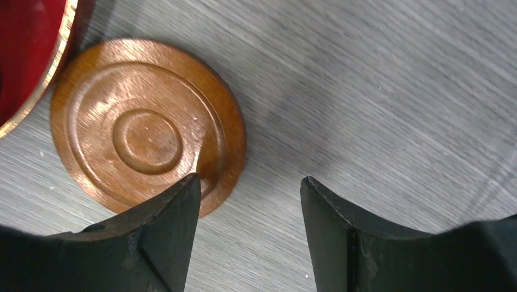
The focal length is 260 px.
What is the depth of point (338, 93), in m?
0.137
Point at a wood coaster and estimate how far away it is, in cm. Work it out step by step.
Pixel: (147, 121)
Opposite edges: (50, 121), (244, 132)
Size in pixels = √((244 - 50)² + (132 - 121)²) = 194 px
True size ≈ 10.8 cm
Depth = focal length · true size / size in pixels = 260 · 10.8 / 194 = 14.5 cm
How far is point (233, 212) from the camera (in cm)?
17.1
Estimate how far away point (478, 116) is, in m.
0.136
